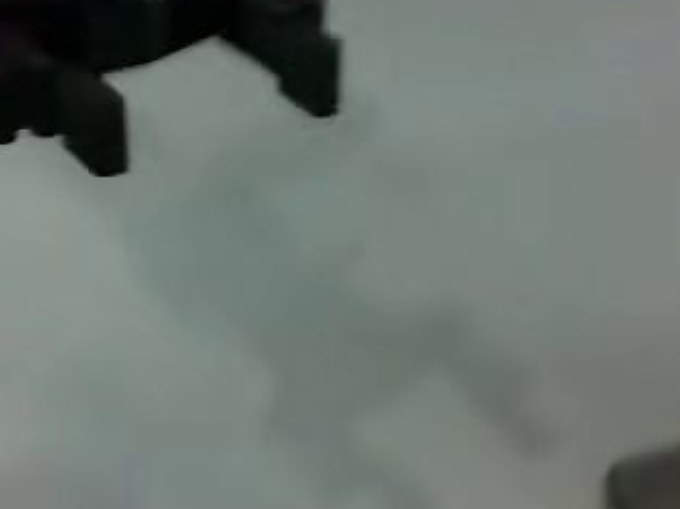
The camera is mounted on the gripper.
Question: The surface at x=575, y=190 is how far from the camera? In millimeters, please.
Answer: 572 millimeters.

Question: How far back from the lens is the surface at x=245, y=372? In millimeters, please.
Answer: 504 millimeters.

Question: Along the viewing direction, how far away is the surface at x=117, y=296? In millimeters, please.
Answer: 541 millimeters.

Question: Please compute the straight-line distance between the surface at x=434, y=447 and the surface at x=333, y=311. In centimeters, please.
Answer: 8.0 centimeters.

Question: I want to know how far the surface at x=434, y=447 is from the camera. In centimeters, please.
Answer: 47.2 centimeters.

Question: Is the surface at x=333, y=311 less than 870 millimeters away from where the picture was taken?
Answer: Yep.

